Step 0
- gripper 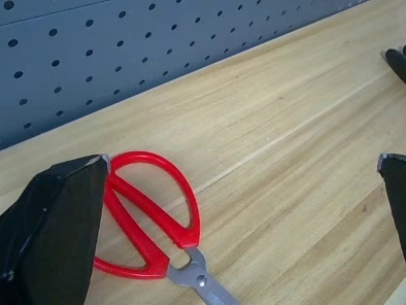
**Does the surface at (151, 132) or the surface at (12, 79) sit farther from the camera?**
The surface at (151, 132).

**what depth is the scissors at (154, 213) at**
27.2cm.

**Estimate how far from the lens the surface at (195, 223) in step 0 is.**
27.7cm.

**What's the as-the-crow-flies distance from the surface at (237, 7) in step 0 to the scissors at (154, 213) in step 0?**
19.3cm.

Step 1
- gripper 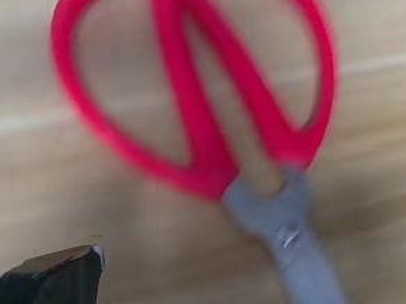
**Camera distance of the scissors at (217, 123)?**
17.3cm.

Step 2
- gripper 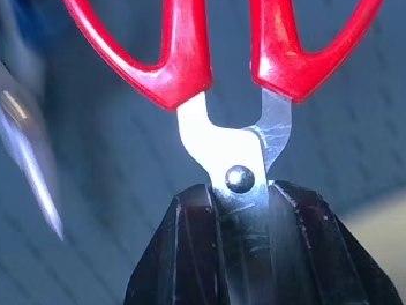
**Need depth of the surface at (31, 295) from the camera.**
31.9cm.

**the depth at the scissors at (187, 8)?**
9.7cm.

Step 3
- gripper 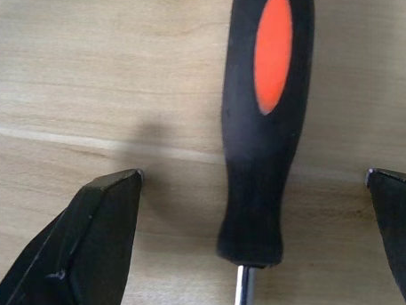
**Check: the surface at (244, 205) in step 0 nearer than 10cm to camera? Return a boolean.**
False

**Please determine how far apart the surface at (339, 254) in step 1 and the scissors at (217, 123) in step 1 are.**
5.4cm.

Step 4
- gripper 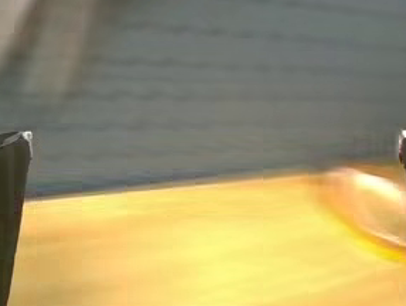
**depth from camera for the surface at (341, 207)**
47.3cm.

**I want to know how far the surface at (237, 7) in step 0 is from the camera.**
34.9cm.

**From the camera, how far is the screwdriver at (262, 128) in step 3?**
9.3cm.

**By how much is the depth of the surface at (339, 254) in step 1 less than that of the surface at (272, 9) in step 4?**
18.9cm.

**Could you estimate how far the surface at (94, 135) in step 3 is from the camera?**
11.7cm.

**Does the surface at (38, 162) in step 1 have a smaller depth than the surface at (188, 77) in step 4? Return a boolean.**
True

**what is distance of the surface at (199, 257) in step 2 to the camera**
7.3cm.

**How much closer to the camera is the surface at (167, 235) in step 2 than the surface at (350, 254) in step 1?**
7.8cm.

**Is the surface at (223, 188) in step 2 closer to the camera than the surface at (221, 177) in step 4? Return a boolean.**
True

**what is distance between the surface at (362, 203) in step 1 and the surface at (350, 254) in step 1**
1.7cm.

